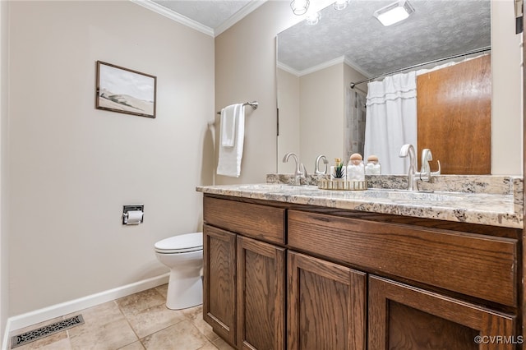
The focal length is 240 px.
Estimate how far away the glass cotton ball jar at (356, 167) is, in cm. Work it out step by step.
Edge pixels: (355, 153), (355, 181)
Real size ≈ 15.4 cm
Apparent size = 181 − 153 = 28 px
Distance = focal length × real size ÷ apparent size = 240 × 15.4 ÷ 28 = 132.0 cm
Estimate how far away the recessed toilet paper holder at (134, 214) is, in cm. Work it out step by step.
Edge pixels: (122, 214), (143, 214)
Real size ≈ 17.5 cm
Apparent size = 143 − 122 = 21 px
Distance = focal length × real size ÷ apparent size = 240 × 17.5 ÷ 21 = 200.0 cm
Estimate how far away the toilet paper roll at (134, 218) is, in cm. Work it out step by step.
Edge pixels: (125, 218), (143, 218)
Real size ≈ 14.2 cm
Apparent size = 143 − 125 = 18 px
Distance = focal length × real size ÷ apparent size = 240 × 14.2 ÷ 18 = 189.3 cm
